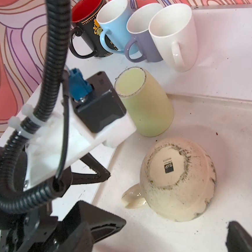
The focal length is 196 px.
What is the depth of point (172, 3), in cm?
56.9
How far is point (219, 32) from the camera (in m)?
0.436
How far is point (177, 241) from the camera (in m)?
0.274
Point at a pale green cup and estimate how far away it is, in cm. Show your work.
Pixel: (147, 104)
Endpoints: (128, 68), (162, 132)
Apparent size = √((162 - 128)² + (132 - 68)²) = 72 px
Real size ≈ 12.2 cm
Distance from the camera = focal length × real size / apparent size = 196 × 12.2 / 72 = 33.2 cm
